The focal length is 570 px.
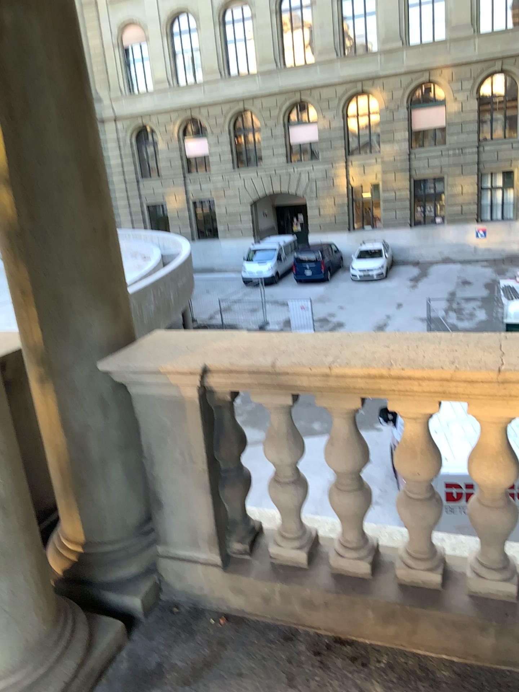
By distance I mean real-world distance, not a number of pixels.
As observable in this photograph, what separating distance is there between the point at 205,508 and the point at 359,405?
0.69m

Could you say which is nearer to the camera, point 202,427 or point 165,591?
point 202,427

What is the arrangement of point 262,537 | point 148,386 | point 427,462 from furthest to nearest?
point 262,537 → point 148,386 → point 427,462

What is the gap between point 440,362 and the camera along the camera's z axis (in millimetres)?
1618

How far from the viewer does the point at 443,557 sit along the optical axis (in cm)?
191

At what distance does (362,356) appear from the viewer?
1.71m

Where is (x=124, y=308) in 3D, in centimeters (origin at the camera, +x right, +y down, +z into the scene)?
(-50, -11, 215)

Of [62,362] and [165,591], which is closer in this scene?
[62,362]

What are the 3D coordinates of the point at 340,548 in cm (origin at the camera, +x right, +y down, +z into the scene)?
(29, 73, 199)

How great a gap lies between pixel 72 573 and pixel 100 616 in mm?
233

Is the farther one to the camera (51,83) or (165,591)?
(165,591)

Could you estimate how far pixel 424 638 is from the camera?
6.10 feet

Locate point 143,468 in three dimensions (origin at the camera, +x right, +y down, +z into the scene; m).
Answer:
(-0.44, 0.49, 2.19)

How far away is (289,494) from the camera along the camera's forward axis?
201 centimetres

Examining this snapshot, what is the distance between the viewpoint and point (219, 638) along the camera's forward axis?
79.6 inches

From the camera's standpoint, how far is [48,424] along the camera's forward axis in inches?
86.8

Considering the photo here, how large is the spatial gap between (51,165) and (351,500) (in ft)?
4.84

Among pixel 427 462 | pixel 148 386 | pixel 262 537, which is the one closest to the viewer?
pixel 427 462

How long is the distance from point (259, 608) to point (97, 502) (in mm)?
721

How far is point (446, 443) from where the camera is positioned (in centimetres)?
175

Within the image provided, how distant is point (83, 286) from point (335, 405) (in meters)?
0.96

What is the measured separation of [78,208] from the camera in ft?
6.36

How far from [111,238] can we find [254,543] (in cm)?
124
